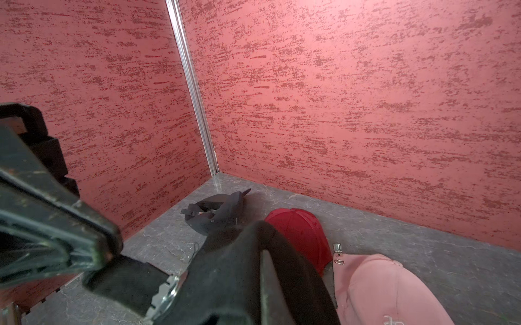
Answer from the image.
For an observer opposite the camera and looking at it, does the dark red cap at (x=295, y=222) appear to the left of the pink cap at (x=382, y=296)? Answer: no
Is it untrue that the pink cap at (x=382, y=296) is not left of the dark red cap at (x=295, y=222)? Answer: no
